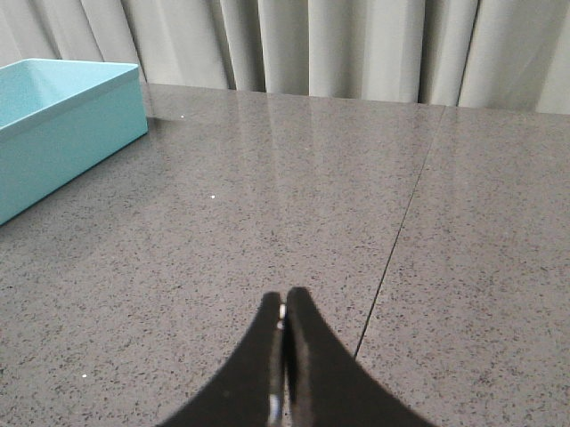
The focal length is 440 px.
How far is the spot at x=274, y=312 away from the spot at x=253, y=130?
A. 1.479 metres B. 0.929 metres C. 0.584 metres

C

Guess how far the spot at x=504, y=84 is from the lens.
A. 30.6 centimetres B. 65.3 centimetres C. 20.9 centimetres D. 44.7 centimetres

B

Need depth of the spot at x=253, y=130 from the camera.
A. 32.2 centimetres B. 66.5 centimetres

B

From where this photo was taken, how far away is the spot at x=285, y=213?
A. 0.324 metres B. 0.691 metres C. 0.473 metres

C

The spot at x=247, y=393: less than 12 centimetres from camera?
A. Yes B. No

A

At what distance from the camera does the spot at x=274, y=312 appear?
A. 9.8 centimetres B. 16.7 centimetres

A

